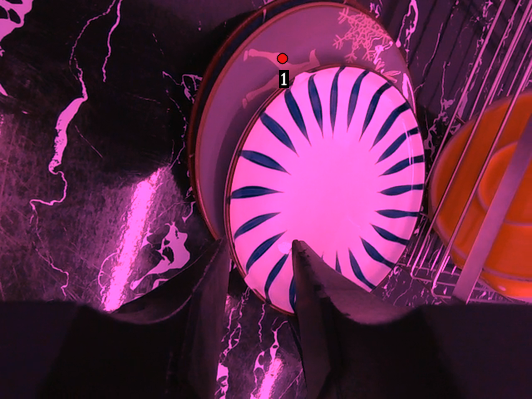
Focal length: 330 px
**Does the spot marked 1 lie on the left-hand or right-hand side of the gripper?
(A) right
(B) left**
(A) right

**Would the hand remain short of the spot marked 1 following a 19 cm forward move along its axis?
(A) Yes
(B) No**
(B) No

